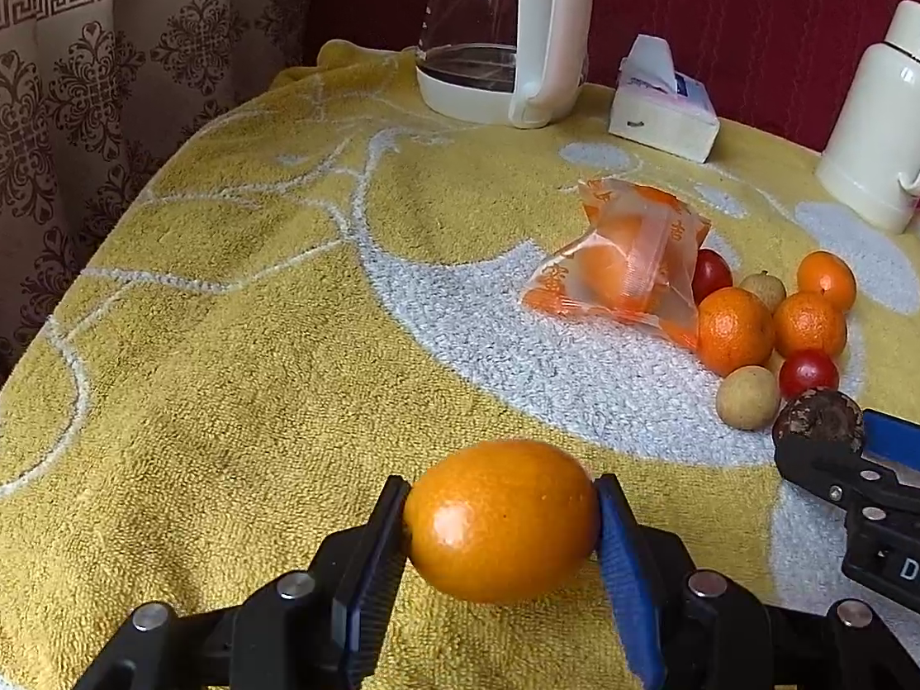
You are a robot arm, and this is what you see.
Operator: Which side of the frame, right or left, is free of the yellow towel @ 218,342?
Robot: right
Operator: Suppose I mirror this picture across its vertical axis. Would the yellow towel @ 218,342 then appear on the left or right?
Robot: right
